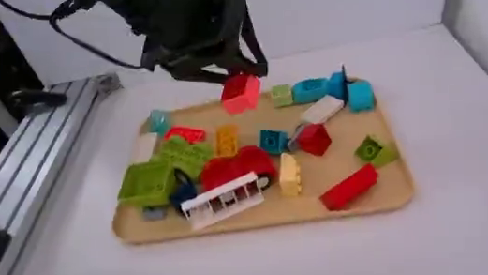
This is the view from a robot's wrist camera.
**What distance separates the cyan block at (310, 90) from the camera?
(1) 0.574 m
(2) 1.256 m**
1

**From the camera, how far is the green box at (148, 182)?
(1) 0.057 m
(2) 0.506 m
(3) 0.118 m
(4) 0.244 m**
2

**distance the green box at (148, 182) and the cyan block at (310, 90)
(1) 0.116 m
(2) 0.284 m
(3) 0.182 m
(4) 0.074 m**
2

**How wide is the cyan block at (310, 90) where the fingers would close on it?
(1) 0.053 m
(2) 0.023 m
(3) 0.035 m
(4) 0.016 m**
1

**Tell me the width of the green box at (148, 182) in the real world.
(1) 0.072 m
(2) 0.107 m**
1

